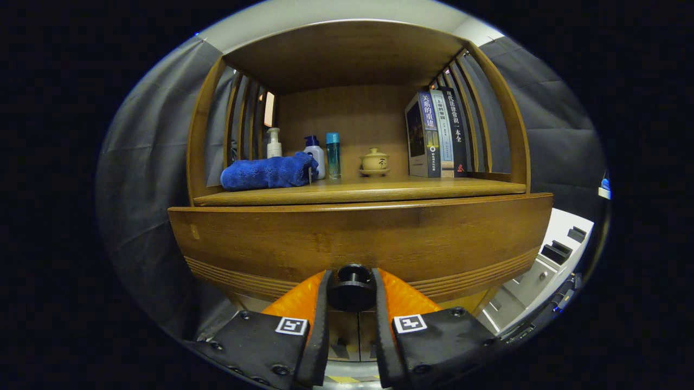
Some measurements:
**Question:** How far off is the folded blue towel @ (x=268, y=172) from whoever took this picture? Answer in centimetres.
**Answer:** 27.5 centimetres

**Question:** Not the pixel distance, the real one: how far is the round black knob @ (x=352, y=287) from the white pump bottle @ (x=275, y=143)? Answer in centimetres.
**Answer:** 50.3 centimetres

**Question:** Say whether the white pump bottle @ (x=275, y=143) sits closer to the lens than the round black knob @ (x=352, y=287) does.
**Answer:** No

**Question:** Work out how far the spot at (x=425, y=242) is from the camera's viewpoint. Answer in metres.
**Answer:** 0.148 metres

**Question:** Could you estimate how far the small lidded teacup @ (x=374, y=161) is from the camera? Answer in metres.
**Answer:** 0.456 metres

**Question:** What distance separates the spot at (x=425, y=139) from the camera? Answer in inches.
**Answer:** 13.9 inches

